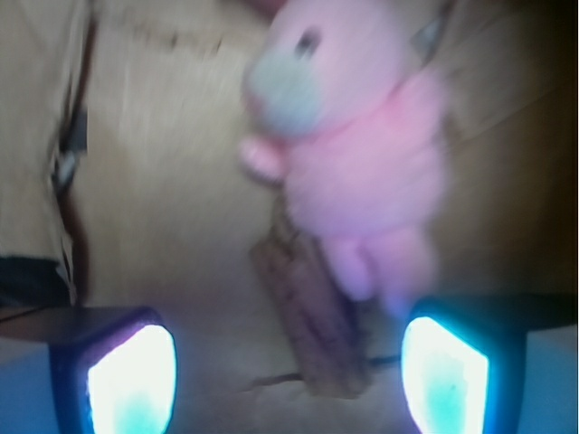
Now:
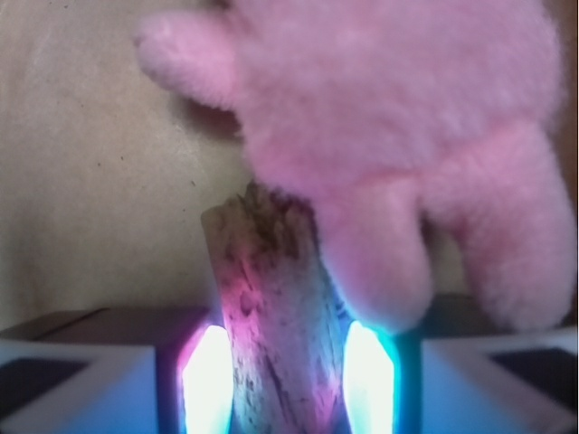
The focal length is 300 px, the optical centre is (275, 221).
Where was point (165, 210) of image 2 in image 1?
[240, 234]
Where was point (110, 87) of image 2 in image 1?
[213, 173]
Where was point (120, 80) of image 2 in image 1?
[218, 170]
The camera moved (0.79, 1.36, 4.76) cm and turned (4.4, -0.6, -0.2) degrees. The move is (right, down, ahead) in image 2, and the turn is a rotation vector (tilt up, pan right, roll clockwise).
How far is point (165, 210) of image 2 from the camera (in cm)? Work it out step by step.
In image 1: (240, 234)
Lens distortion: small
Without the rotation = (240, 234) rotated by (-4.4, 0.6, 0.2) degrees = (243, 257)
Shift in x = 243 - 165 = 78 px
Pixels from centre = 243 - 275 = -32 px
Depth = (focal length * move right - pixels from centre * move ahead) / shift = (300 * 0.79 - (-32) * 4.76) / 78 = (237 - (-152.32)) / 78 = 389.32 / 78 = 5.0 cm
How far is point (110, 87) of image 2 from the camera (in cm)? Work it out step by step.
In image 1: (213, 173)
Lens distortion: too large to triangulate
Depth by eye: about 4.5 cm
